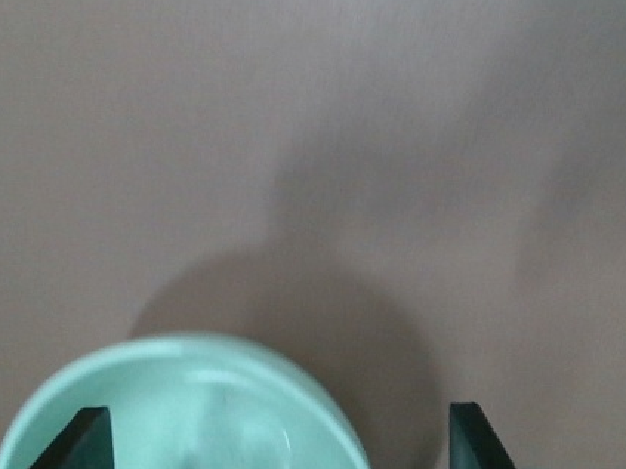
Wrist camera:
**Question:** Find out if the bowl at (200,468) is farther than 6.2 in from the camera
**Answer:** Yes

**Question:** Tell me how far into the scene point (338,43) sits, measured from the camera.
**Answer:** About 8 in from the camera.

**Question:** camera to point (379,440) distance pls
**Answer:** Point (379,440) sits about 9 in away.

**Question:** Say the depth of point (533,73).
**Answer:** Approximately 8 in.

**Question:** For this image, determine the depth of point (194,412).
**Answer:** I'd estimate 9 in.

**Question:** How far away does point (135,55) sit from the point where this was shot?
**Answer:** Point (135,55) sits about 9 in away.

